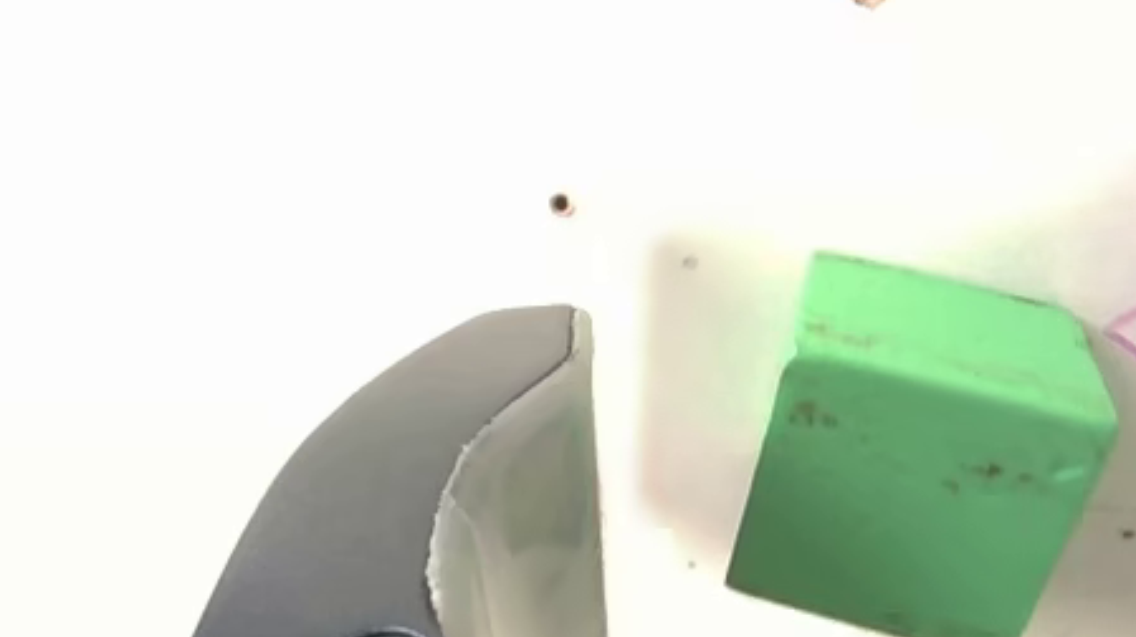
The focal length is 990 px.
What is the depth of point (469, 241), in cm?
17.4
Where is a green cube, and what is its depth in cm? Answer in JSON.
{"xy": [937, 443], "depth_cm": 12.5}
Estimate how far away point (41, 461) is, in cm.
23.2
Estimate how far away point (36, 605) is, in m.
0.257
